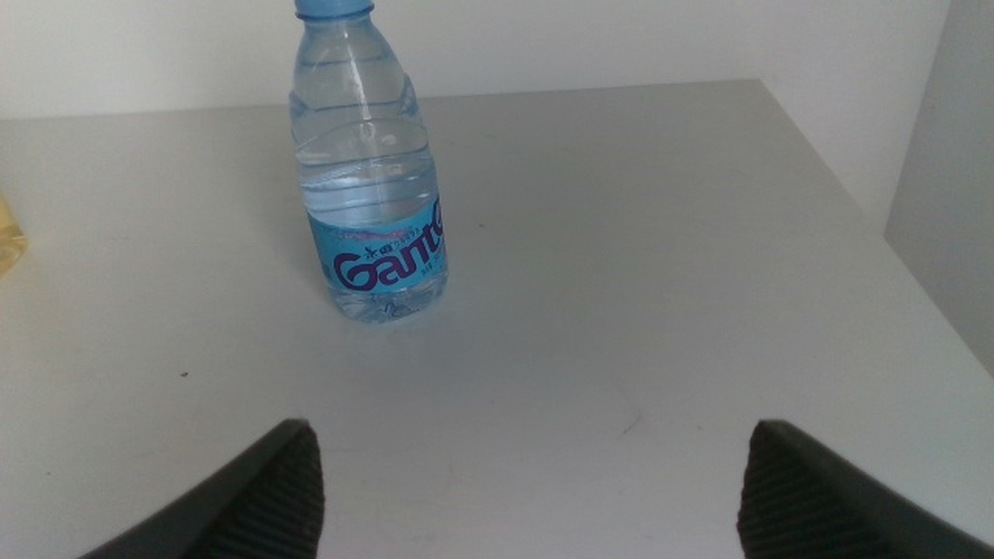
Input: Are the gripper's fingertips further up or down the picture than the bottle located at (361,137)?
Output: Down.
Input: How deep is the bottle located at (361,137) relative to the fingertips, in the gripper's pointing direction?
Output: Approximately 216 mm.
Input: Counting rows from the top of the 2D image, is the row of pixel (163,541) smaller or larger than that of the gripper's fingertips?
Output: Larger.
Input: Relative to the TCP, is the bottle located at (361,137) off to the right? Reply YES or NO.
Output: NO
